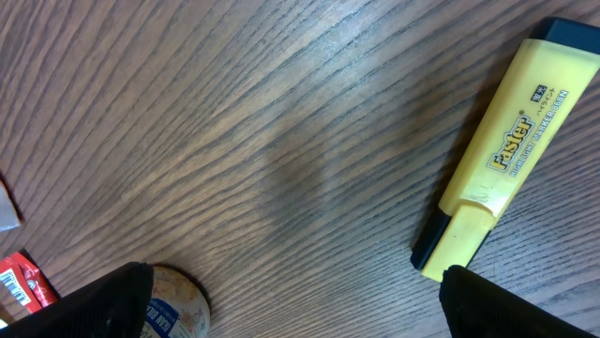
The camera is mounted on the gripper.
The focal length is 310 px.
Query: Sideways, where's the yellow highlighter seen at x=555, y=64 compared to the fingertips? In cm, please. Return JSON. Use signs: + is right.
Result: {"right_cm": 9.0}
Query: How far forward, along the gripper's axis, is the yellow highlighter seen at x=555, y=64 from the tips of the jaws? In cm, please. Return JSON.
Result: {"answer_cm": 4.0}
